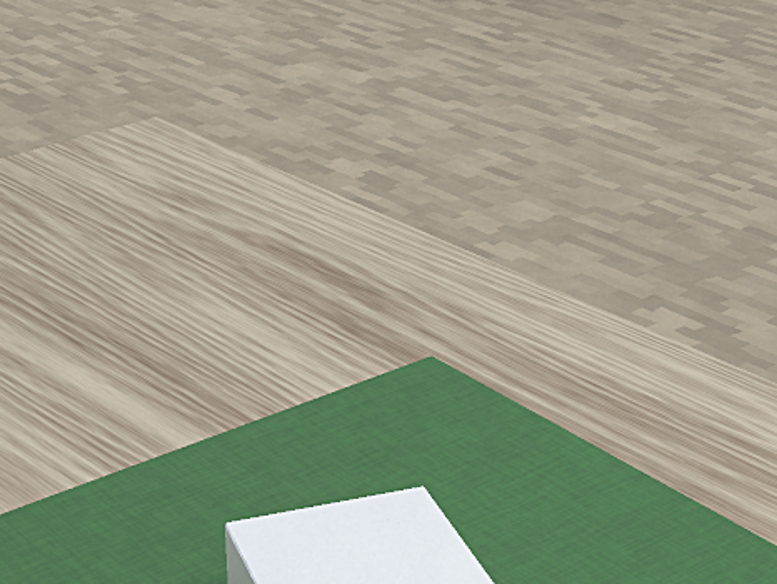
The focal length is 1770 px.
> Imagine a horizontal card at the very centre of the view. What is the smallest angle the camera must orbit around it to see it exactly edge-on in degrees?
25
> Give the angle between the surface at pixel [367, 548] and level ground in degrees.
0
